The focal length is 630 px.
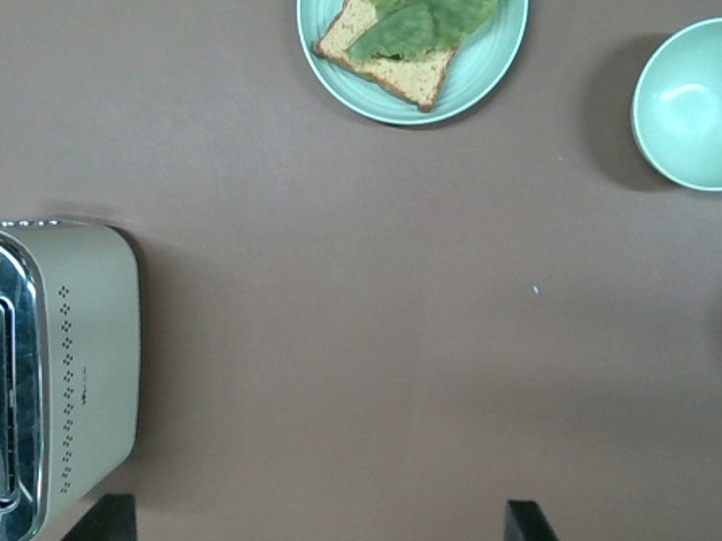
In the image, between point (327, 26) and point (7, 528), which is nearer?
point (7, 528)

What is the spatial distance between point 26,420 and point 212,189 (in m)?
0.259

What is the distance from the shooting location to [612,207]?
1.856ft

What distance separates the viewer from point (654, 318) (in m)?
0.571

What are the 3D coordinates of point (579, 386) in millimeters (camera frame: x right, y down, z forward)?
(205, 109, 583)

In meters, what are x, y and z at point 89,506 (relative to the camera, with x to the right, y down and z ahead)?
(-0.285, 0.248, 0.643)

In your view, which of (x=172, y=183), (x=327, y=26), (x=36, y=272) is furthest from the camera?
(x=172, y=183)

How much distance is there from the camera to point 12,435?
0.453m

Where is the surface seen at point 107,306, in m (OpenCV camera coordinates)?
(-0.218, 0.031, 0.535)

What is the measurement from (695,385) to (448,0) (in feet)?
1.344

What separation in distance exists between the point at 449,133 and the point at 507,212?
89mm

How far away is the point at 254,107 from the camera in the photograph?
587 mm

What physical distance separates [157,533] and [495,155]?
0.507 metres

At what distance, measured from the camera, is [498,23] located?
549 millimetres

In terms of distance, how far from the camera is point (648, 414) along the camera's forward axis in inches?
22.80

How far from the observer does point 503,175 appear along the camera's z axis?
0.572 metres

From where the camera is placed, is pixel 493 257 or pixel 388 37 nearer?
pixel 388 37

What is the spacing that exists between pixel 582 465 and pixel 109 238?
491mm

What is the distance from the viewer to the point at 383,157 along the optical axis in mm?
580

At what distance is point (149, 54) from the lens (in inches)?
23.28

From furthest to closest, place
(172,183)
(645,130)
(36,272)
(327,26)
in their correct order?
1. (172,183)
2. (327,26)
3. (645,130)
4. (36,272)

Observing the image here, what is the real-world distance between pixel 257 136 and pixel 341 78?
9.5 cm
